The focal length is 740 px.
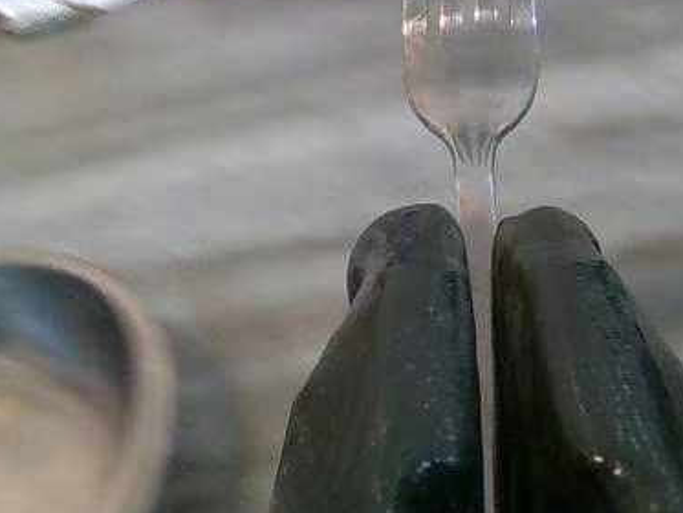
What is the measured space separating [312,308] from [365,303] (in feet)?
0.447

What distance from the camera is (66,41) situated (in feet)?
1.472

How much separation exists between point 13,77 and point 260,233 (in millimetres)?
245

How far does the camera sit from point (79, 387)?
0.186 m

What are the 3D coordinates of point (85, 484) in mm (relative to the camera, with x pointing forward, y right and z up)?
(165, -54, -48)

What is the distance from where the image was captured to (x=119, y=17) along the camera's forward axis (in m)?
0.465

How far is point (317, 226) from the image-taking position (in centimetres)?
24.3

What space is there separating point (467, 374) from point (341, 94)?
265 mm

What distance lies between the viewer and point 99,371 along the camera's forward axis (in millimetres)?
185

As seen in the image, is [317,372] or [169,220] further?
[169,220]

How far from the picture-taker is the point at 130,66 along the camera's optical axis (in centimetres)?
39.4

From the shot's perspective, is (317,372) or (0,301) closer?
(317,372)

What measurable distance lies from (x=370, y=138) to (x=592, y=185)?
90 mm

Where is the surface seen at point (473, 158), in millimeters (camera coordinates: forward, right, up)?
(119, 21, 16)

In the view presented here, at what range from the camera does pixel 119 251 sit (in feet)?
0.834

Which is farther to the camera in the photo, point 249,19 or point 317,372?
point 249,19

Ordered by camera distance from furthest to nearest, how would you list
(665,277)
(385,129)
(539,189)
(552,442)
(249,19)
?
1. (249,19)
2. (385,129)
3. (539,189)
4. (665,277)
5. (552,442)

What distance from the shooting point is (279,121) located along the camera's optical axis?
309 millimetres

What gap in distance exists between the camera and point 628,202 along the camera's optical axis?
22.0cm

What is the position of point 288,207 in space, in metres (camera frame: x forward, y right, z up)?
(0.256, -0.018, 0.017)

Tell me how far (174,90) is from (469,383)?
0.319 m

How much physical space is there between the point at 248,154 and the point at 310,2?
168 mm

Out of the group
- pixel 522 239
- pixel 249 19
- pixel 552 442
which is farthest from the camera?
pixel 249 19
